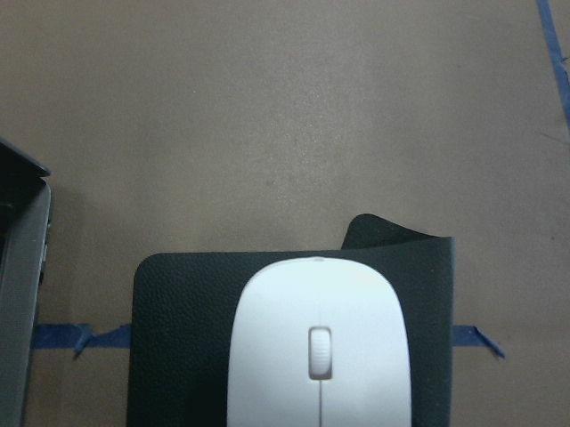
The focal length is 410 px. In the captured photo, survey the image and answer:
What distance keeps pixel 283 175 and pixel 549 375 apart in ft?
0.54

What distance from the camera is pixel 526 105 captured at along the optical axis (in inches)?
10.21

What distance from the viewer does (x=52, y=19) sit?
0.721ft

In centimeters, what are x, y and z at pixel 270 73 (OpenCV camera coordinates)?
(-0.8, -8.0, 23.3)

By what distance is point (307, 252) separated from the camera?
0.20 metres

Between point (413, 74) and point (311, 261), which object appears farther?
point (413, 74)

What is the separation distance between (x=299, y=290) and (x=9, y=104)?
17.3 centimetres

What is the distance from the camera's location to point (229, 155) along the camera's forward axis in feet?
0.70

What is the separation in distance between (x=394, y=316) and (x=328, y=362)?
2.5 centimetres

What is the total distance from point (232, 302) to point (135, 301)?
0.04 m

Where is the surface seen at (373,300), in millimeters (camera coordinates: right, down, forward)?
(28, 27, 131)

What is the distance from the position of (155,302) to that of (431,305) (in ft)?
0.41

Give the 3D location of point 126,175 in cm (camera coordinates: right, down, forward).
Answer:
(-7.6, -1.9, 19.9)

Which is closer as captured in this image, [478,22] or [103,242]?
[103,242]

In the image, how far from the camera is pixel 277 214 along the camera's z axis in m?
0.21

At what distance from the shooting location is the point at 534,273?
221 mm

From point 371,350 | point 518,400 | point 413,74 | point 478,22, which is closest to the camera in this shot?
point 371,350

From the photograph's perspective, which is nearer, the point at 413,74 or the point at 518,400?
the point at 518,400

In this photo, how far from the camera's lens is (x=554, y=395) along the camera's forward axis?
0.661 feet

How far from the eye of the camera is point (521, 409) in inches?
7.73

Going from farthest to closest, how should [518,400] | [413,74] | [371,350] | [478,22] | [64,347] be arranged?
[478,22], [413,74], [518,400], [64,347], [371,350]

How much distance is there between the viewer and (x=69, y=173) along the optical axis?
0.639ft

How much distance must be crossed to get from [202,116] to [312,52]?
78 mm
